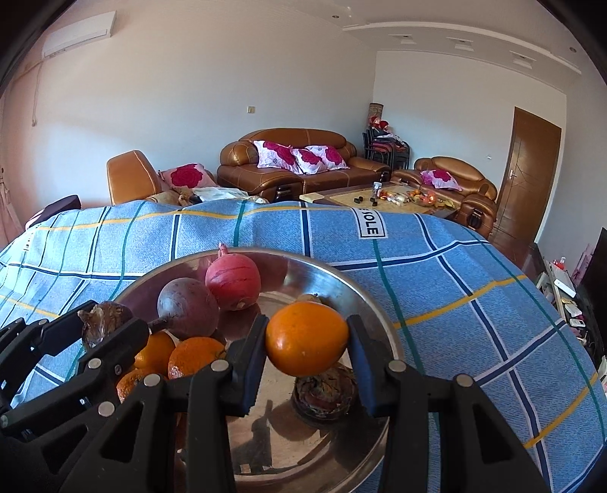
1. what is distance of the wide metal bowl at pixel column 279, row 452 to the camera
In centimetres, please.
About 11.0 centimetres.
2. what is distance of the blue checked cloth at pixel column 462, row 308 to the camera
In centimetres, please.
About 18.6 centimetres.
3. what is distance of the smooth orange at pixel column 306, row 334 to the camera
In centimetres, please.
About 9.4 centimetres.
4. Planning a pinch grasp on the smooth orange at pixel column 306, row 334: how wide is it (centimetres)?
It's about 3.6 centimetres across.
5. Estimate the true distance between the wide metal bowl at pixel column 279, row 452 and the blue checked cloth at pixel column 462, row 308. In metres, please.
Best guess: 0.199 metres.
